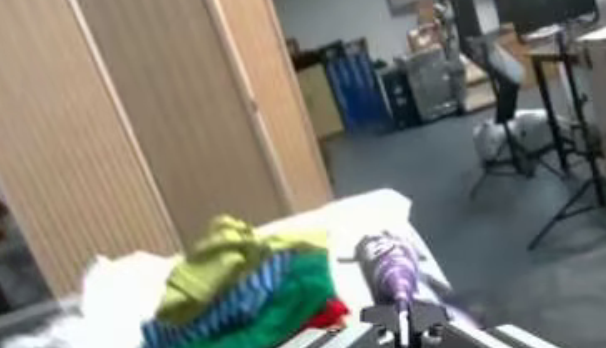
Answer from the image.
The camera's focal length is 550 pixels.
Compute the depth of point column 466, row 280 in camera coordinates. Answer in feet. No need to be exact.
8
Which is the more faraway one, point column 353, row 62 or point column 142, row 117?
point column 353, row 62
What depth does the camera see point column 398, row 162 at? Answer in feet. No need to be exact.
16
Quick check: how far is point column 353, row 62 from point column 142, row 117? Answer in feet. No need to be exact.
16
Which sits closer to the camera, point column 132, row 54 or point column 543, row 198, in this frame?
point column 132, row 54
Tell me if point column 377, row 70 is nearer to the camera than 9 ft. Return a boolean.
false
